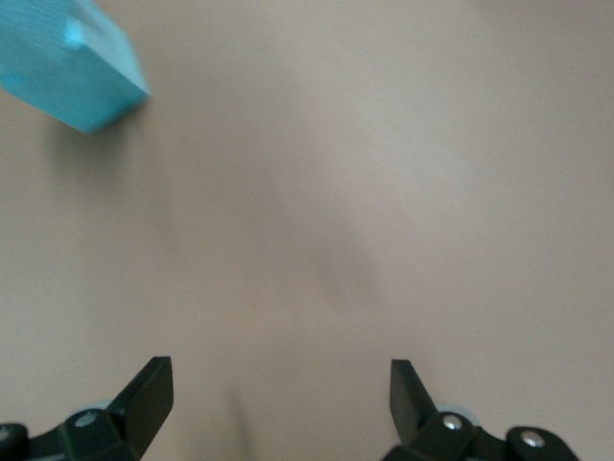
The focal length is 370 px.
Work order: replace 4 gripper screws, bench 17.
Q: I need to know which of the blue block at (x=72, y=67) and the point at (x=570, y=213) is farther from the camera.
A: The blue block at (x=72, y=67)
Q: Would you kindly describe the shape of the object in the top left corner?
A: It is a block with flat faces and straight edges.
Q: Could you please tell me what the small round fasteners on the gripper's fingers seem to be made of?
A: Shiny metal
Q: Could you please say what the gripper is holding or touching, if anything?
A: The gripper does not appear to be holding or touching anything.
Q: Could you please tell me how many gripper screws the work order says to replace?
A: The work order says to replace 4 gripper screws.
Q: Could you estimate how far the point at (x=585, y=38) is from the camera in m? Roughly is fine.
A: Around 0.21 m
